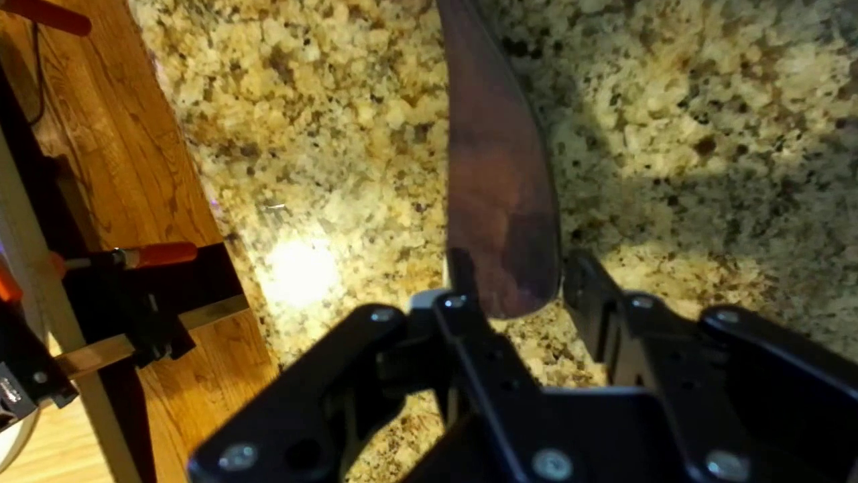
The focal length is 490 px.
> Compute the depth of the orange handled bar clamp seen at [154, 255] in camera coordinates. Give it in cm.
44.2cm
